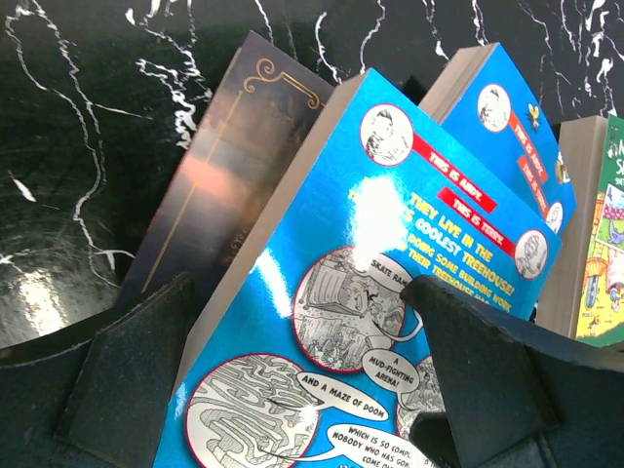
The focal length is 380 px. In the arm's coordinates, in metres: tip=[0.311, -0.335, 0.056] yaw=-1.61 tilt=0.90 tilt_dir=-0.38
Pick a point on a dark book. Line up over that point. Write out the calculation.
Dark book: pixel (269, 99)
Where the gripper would land: (308, 286)
Offset right in the picture: about -0.010 m
Offset up in the picture: about 0.078 m
Picture right, in the arm's axes = (cos(yaw), sin(yaw)) = (cos(-1.61), sin(-1.61)) = (-0.039, -0.999)
Picture up, in the arm's axes = (-sin(yaw), cos(yaw)) = (0.999, -0.039)
Move = offset right * picture right + offset up * picture up = -0.010 * (-0.039, -0.999) + 0.078 * (0.999, -0.039) = (0.078, 0.007) m
New position = tip + move = (0.311, -0.335) + (0.078, 0.007) = (0.389, -0.328) m
Distance to move = sqrt(0.078^2 + 0.007^2) = 0.078 m
Lined up before the move (within 0.02 m)? 0.078 >= 0.02, so no
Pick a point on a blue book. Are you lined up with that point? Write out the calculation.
Blue book: pixel (310, 374)
Where the gripper would land: (308, 286)
Offset right in the picture: about -0.005 m
Offset up in the picture: about -0.028 m
Picture right, in the arm's axes = (cos(yaw), sin(yaw)) = (cos(-1.61), sin(-1.61)) = (-0.039, -0.999)
Picture up, in the arm's axes = (-sin(yaw), cos(yaw)) = (0.999, -0.039)
Move = offset right * picture right + offset up * picture up = -0.005 * (-0.039, -0.999) + (-0.028) * (0.999, -0.039) = (-0.028, 0.006) m
New position = tip + move = (0.311, -0.335) + (-0.028, 0.006) = (0.283, -0.329) m
Distance to move = sqrt((-0.028)^2 + 0.006^2) = 0.029 m
Lined up (within 0.02 m)? 0.029 >= 0.02, so no
